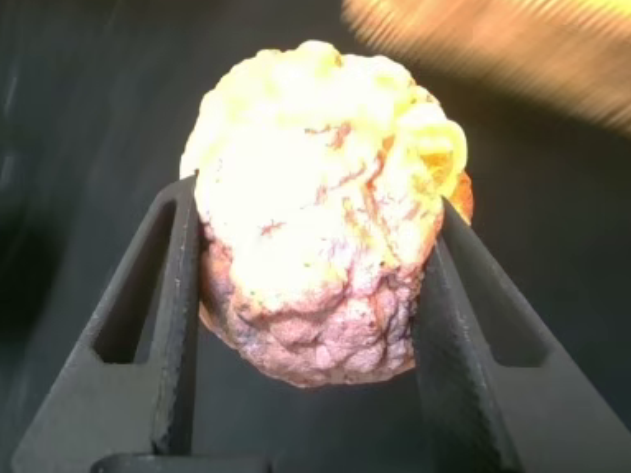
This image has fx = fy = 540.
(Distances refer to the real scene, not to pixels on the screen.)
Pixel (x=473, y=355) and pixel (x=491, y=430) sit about 1.3 cm from each other.
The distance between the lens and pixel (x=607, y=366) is 23.2 cm.
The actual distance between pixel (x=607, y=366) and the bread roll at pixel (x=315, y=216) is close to 18.9 cm.
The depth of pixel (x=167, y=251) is 10.4 cm.
